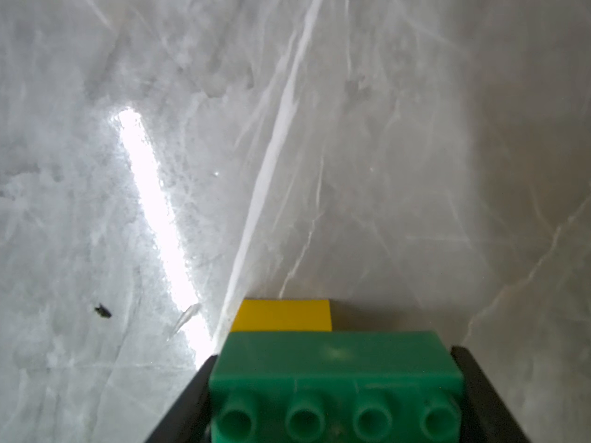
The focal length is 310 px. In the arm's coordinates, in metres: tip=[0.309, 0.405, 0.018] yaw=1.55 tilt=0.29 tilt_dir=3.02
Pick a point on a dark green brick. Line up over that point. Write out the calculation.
Dark green brick: at (336, 384)
Going straight down, the gripper lands at: (317, 374)
Gap right in the image ≈ 0.004 m
Gap up in the image ≈ 0.013 m, after correcting for the viewing angle (in raw pixels, the point is below the landing spot)
Image right, in the arm's axes = (cos(yaw), sin(yaw)) = (cos(1.55), sin(1.55)) = (0.021, 1.000)
Image up, in the arm's axes = (-sin(yaw), cos(yaw)) = (-1.000, 0.021)
Move = gap right · image right + gap up · image up = 0.004 · (0.021, 1.000) + 0.013 · (-1.000, 0.021) = (-0.013, 0.004) m
New position = tip + move = (0.309, 0.405) + (-0.013, 0.004) = (0.296, 0.409) m
Length of the move = √((-0.013)² + 0.004²) = 0.014 m
Already lined up (within 0.02 m)? 0.014 < 0.02, so yes
